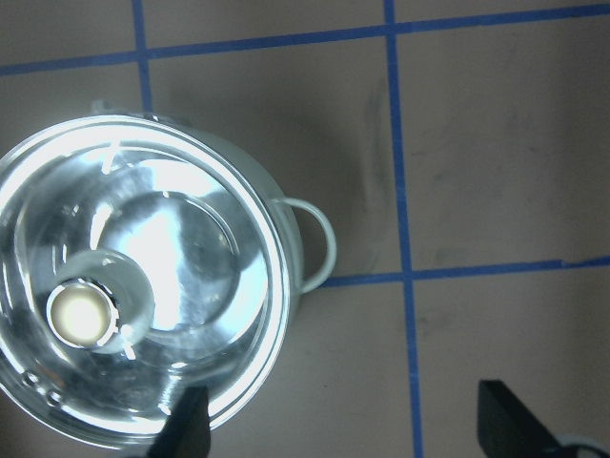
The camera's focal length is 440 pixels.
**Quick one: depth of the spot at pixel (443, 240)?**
Estimated at 0.439 metres.

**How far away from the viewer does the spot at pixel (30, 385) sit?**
The spot at pixel (30, 385) sits about 0.335 metres away.

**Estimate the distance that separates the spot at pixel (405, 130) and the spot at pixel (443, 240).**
I'd say 0.116 metres.

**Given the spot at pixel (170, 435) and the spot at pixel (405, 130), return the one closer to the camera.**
The spot at pixel (170, 435) is closer to the camera.

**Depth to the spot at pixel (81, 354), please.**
It's about 0.367 metres away.

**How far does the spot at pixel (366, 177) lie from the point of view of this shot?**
The spot at pixel (366, 177) sits about 0.436 metres away.

